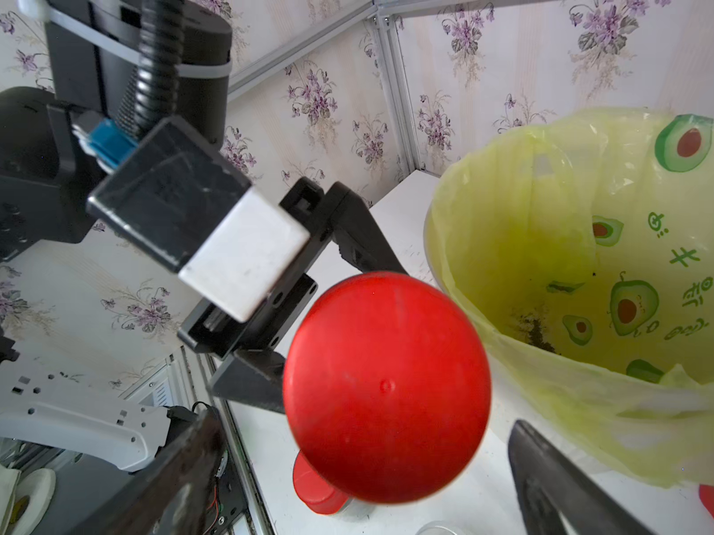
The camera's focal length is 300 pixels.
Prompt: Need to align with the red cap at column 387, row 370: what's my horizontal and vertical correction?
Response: Right by 0.8 centimeters, then up by 2.0 centimeters.

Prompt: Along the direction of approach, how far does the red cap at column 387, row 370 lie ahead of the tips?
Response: Approx. 0.6 centimeters.

